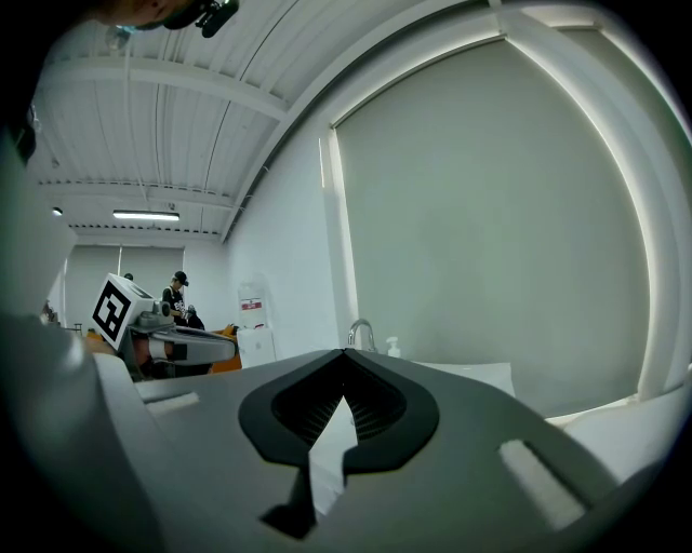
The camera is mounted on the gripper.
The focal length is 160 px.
what's the gap in depth from the spot at pixel (373, 317) to the spot at pixel (297, 233)
Report lengths in millimetres. No need to be exact.
Answer:
243
what's the gap in depth from the spot at pixel (367, 176) to the spot at pixel (261, 354)
Report lengths in millimetres. No need to be exact.
Answer:
436
what's the gap in depth from the spot at pixel (384, 224) to the spot at pixel (297, 305)
Report lengths in millimetres. No need to be exact.
Answer:
275
What is the true 3D distance from the spot at pixel (297, 233) to the spot at pixel (367, 176) (millimetres)? No need to be exact.
Answer:
618
Estimate how far the spot at pixel (297, 305) lies from the spot at pixel (222, 267) in the physical scene. Report lengths in millimetres. No need to be exact.
Answer:
3734
